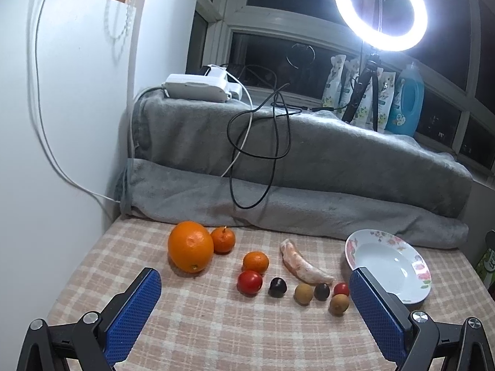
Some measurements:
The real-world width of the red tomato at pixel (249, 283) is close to 3cm.
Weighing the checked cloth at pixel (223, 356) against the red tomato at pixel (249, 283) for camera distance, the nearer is the checked cloth.
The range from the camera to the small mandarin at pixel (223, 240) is 33cm.
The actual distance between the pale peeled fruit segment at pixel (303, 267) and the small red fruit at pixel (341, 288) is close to 6cm.
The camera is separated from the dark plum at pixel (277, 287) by 28cm.
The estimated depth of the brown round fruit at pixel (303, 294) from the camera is 27cm.
